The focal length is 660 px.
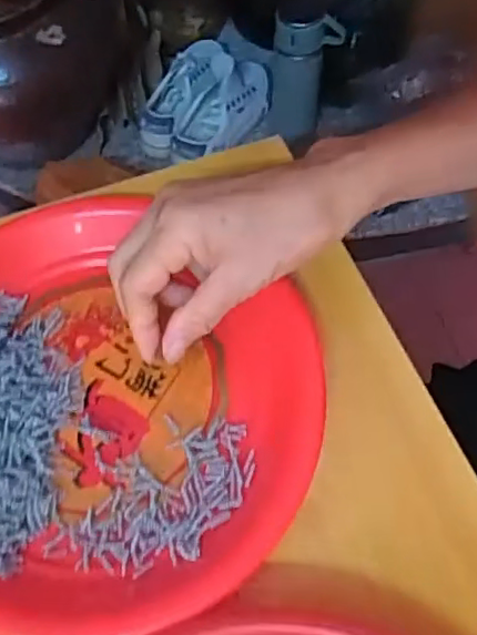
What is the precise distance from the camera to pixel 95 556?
0.32 metres

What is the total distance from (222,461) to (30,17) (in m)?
0.63

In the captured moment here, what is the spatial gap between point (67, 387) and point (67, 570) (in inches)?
3.46

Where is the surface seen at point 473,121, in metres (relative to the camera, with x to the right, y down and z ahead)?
(0.119, -0.102, 0.341)

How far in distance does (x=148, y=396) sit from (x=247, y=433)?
2.21 inches

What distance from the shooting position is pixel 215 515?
326 millimetres

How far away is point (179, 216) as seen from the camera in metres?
0.30

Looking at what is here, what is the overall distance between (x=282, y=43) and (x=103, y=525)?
2.273ft

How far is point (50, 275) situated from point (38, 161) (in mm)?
574

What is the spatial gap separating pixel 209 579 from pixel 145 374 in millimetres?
108

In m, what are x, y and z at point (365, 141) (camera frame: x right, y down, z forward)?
(0.063, -0.089, 0.330)

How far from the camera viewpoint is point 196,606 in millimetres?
296

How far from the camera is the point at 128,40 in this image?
3.397ft

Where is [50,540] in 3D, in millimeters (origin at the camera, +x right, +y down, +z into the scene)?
(-91, 105, 326)

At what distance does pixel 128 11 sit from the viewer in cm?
100.5

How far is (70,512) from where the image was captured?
330mm

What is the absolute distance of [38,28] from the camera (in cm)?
75.9

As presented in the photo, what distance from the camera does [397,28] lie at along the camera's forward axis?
3.021 feet
